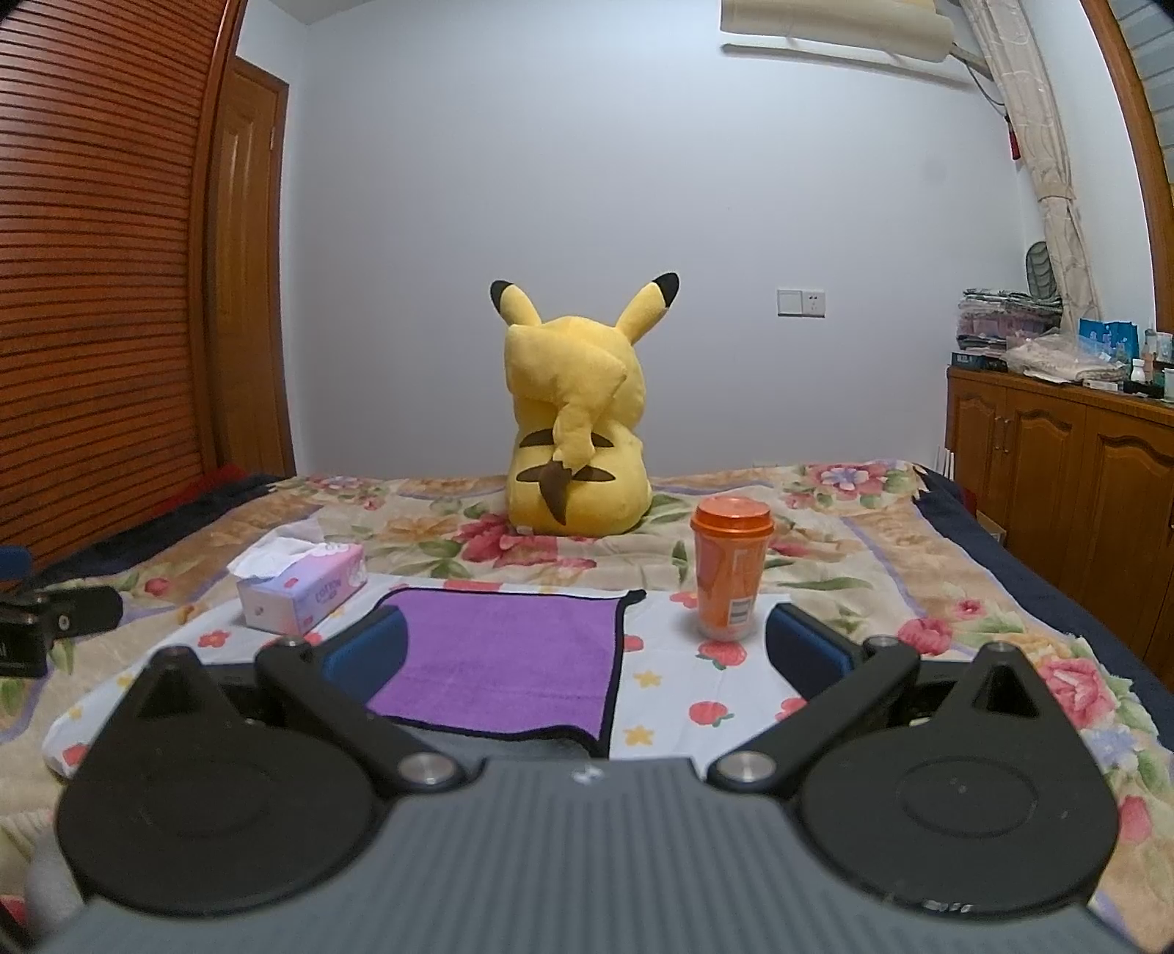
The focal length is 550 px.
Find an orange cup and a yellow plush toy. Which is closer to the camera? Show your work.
Orange cup: pixel (731, 528), depth ≈ 48.4 cm
Yellow plush toy: pixel (572, 372), depth ≈ 79.4 cm
Depths: 48.4 < 79.4
Closer: orange cup
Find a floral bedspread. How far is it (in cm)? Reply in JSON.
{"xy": [853, 555], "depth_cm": 72.8}
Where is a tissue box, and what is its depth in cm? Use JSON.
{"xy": [287, 604], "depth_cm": 50.4}
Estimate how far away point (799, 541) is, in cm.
80.4
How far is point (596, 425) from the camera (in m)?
0.868
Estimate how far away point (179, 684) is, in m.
0.066
